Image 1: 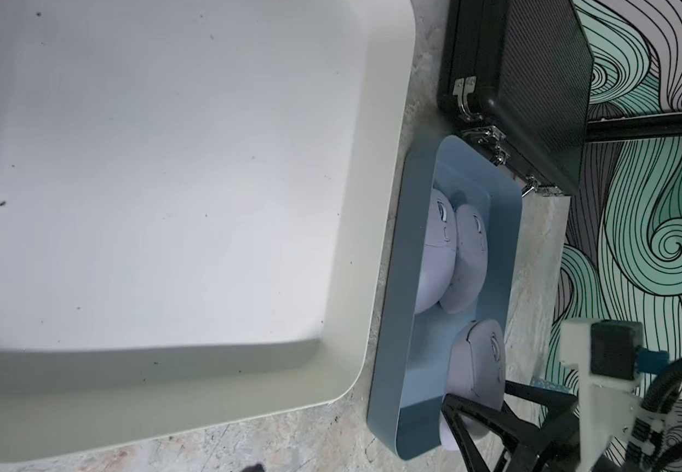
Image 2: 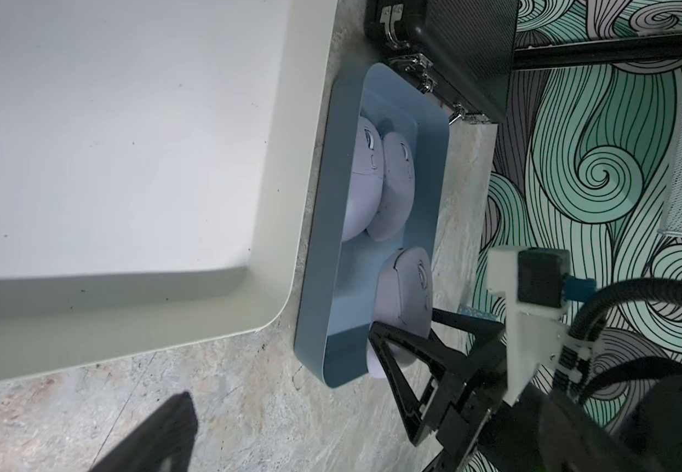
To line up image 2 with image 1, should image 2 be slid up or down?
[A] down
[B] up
[A] down
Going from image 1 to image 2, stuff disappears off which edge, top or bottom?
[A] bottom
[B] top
[B] top
